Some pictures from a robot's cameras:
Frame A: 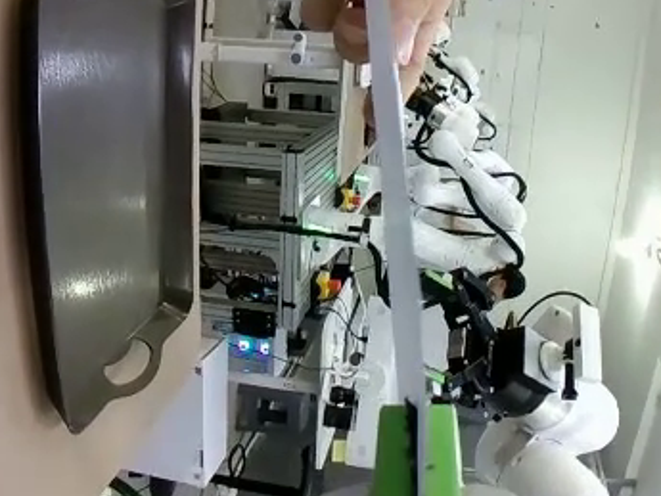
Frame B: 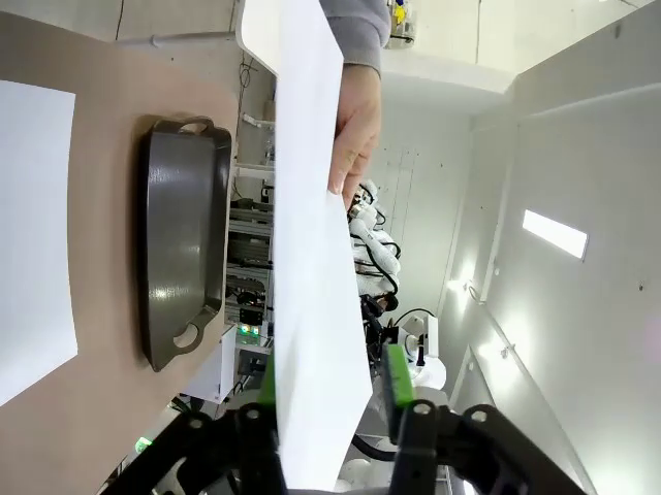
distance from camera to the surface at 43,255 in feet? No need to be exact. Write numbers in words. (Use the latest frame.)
One foot
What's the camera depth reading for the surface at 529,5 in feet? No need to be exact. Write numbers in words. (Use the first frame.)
Fifteen feet
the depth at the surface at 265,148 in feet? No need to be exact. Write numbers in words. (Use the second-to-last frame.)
Seven feet
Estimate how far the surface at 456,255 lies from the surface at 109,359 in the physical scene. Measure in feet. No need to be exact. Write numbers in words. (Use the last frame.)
Sixteen feet
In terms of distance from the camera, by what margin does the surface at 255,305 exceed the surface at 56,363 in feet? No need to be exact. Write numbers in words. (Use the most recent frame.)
Seven feet
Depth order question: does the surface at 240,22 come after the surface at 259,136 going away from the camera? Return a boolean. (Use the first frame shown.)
True
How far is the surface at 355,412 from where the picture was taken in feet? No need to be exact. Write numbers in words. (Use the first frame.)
Eight feet
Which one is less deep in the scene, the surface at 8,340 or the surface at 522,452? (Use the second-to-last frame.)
The surface at 8,340
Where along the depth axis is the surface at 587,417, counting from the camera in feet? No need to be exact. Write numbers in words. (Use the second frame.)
Six feet
